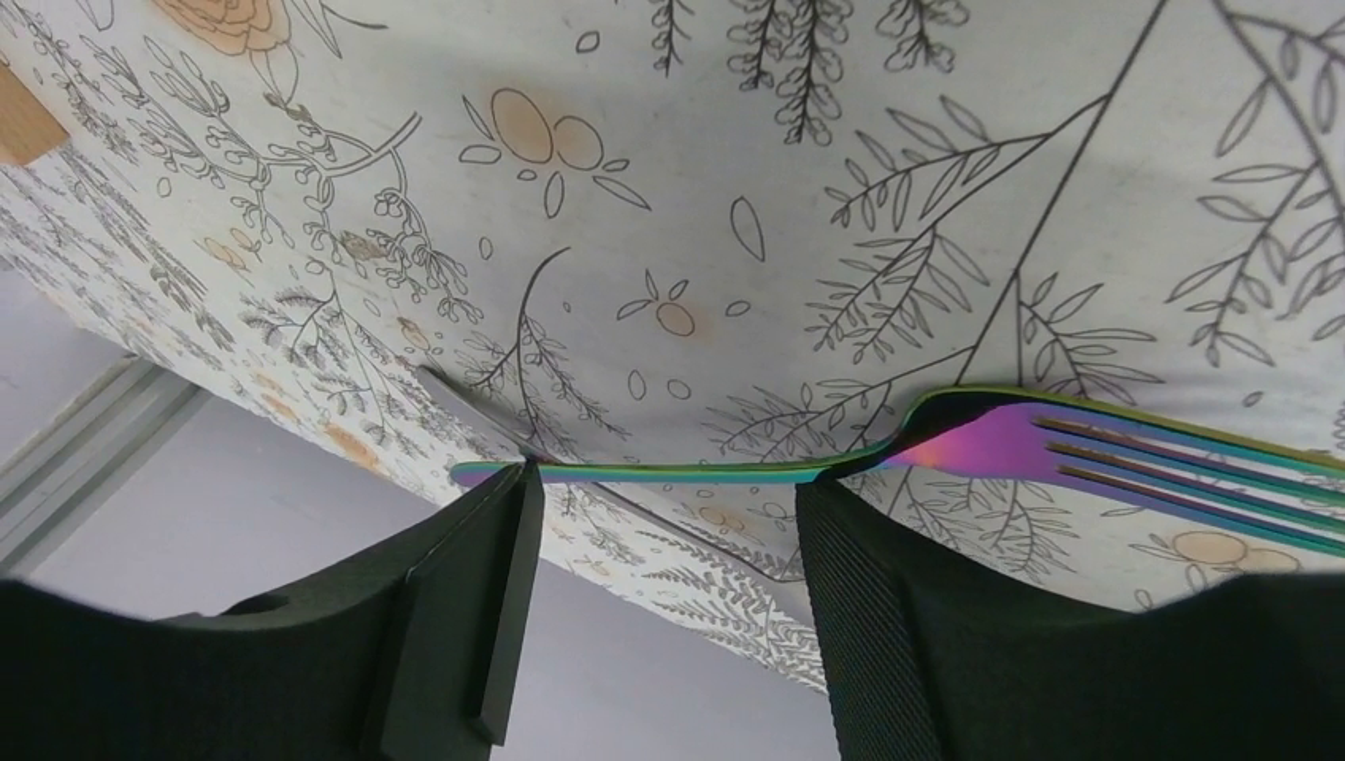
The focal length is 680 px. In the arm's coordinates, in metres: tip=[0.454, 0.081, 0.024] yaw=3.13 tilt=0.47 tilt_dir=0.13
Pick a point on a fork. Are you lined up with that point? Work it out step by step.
Fork: at (993, 441)
Spot straight below the gripper: (690, 430)
Error right in the image ≈ 0.055 m
Error up in the image ≈ 0.038 m
Image right, in the arm's axes = (cos(yaw), sin(yaw)) = (cos(3.13), sin(3.13)) = (-1.000, 0.012)
Image up, in the arm's axes = (-sin(yaw), cos(yaw)) = (-0.012, -1.000)
Move = error right · image right + error up · image up = 0.055 · (-1.000, 0.012) + 0.038 · (-0.012, -1.000) = (-0.055, -0.037) m
Goal = tip + move = (0.454, 0.081) + (-0.055, -0.037) = (0.399, 0.044) m
Length of the move = √((-0.055)² + (-0.037)²) = 0.066 m
Lined up (within 0.02 m)? 0.066 ≥ 0.02, so no
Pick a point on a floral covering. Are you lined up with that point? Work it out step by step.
Floral covering: at (887, 191)
Spot straight below the gripper: (690, 430)
Error right in the image ≈ 0.027 m
Error up in the image ≈ 0.076 m
Image right, in the arm's axes = (cos(yaw), sin(yaw)) = (cos(3.13), sin(3.13)) = (-1.000, 0.012)
Image up, in the arm's axes = (-sin(yaw), cos(yaw)) = (-0.012, -1.000)
Move = error right · image right + error up · image up = 0.027 · (-1.000, 0.012) + 0.076 · (-0.012, -1.000) = (-0.028, -0.076) m
Goal = tip + move = (0.454, 0.081) + (-0.028, -0.076) = (0.426, 0.005) m
Length of the move = √((-0.028)² + (-0.076)²) = 0.081 m
Lined up (within 0.02 m)? 0.081 ≥ 0.02, so no
